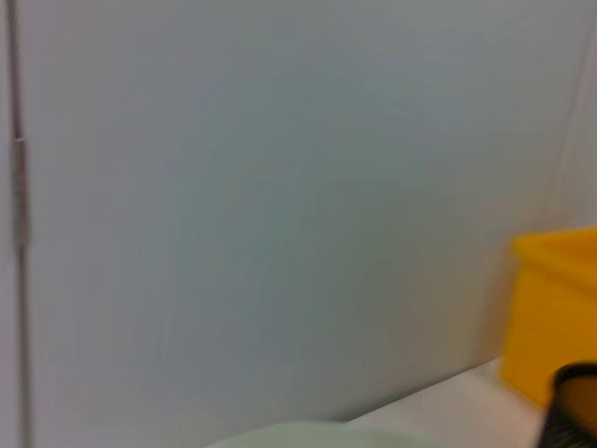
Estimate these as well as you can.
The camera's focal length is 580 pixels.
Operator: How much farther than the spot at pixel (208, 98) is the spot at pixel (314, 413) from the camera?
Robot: 11.7 cm.
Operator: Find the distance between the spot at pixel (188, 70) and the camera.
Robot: 27.5 cm.
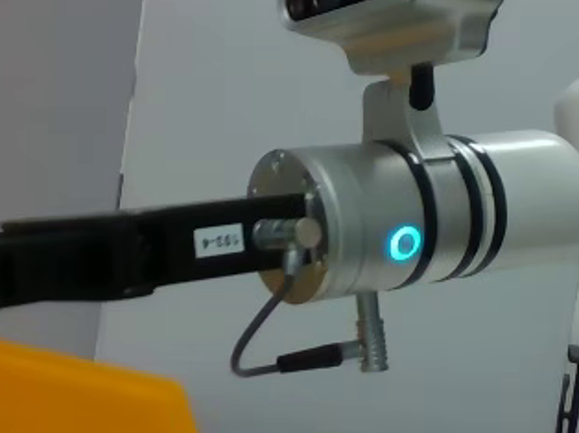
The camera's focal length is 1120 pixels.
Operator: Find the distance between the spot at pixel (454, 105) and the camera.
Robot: 92.9 cm.
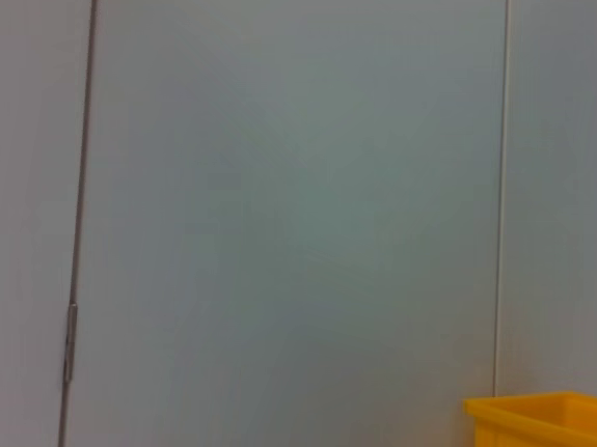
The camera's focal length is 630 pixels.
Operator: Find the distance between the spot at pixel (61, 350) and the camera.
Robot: 39.0 cm.
